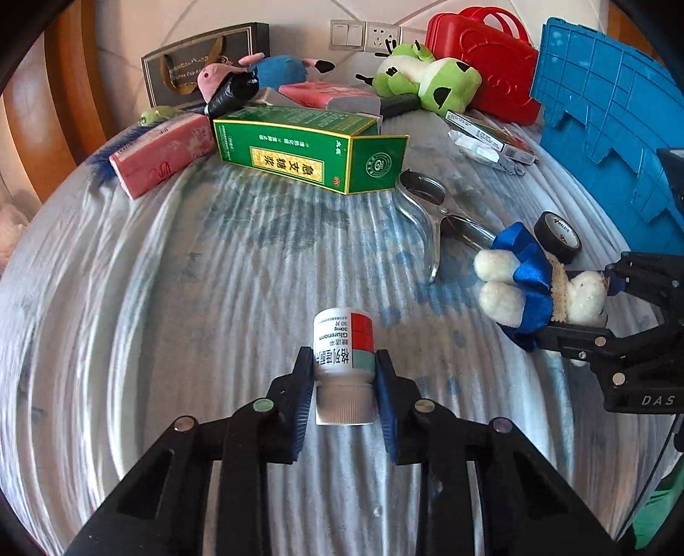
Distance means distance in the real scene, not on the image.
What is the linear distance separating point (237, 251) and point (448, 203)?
156mm

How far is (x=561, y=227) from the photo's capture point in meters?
0.193

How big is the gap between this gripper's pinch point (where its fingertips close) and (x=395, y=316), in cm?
4.0

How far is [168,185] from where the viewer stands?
212 millimetres

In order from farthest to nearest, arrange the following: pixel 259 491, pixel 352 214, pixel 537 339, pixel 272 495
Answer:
pixel 352 214 → pixel 537 339 → pixel 272 495 → pixel 259 491

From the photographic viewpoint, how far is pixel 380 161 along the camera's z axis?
190 mm

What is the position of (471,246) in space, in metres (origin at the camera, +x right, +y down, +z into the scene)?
(0.096, -0.031, 0.175)

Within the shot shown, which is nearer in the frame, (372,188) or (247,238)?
(247,238)

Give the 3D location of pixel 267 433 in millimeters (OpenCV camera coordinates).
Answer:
(-21, 42, 67)

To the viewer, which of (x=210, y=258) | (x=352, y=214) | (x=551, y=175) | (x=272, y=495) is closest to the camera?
(x=272, y=495)

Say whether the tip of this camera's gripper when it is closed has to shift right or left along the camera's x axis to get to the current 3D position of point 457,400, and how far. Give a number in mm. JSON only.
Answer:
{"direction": "right", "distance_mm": 61}

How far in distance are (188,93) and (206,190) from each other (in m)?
0.415

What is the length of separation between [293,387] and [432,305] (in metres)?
0.098

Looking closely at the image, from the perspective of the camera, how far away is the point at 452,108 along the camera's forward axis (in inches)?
13.27

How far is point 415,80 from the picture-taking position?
0.353 metres

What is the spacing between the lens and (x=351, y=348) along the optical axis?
105 mm

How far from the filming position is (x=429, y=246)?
15.8 cm

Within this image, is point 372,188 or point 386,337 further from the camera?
point 372,188

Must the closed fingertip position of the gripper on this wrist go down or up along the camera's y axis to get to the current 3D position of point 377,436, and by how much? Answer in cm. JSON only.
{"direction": "down", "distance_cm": 3.4}

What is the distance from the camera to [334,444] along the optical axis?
10.6 centimetres

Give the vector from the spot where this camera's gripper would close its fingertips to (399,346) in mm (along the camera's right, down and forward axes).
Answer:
(32, -4, 5)

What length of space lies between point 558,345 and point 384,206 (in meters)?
0.160

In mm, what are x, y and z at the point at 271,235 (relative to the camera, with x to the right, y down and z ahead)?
(-49, -38, 178)

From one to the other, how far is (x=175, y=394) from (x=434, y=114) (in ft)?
1.655

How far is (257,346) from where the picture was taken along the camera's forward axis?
0.132 metres

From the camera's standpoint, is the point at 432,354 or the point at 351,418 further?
the point at 432,354
